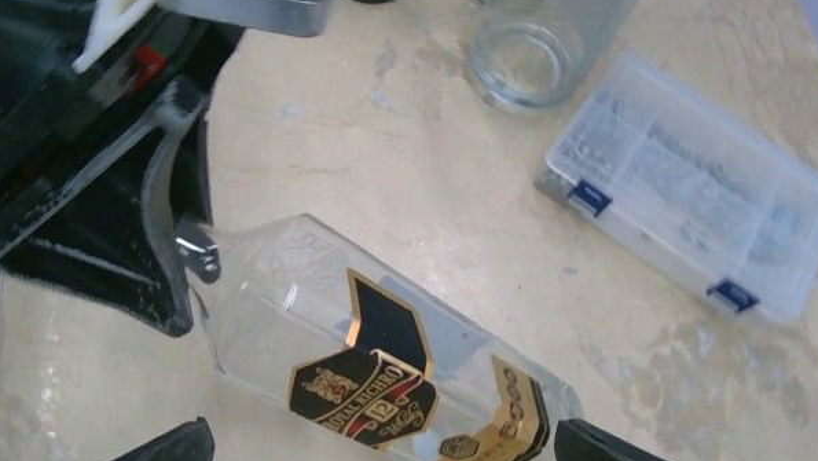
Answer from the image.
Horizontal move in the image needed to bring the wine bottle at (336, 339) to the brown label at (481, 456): right.
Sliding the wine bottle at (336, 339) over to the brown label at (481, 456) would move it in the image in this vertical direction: down.
